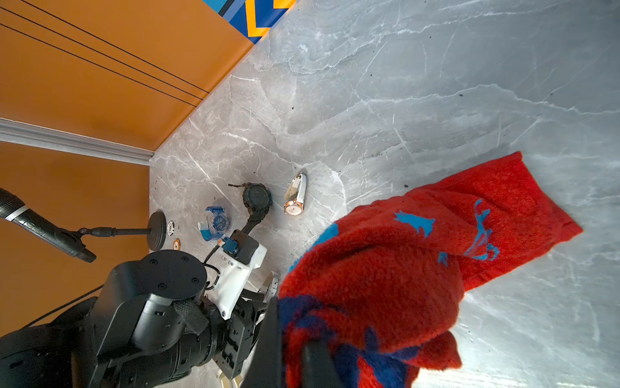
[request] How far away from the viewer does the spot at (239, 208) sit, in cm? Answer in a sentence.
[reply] The z-distance from the camera to the spot at (239, 208) is 45.9 cm.
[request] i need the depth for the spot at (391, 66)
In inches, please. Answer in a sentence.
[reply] Seen from the camera, the spot at (391, 66) lies at a depth of 11.5 in.
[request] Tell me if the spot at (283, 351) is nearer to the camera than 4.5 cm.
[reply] no
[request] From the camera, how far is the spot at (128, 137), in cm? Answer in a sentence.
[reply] The distance from the camera to the spot at (128, 137) is 73.7 cm.
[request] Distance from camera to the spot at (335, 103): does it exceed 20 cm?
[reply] yes
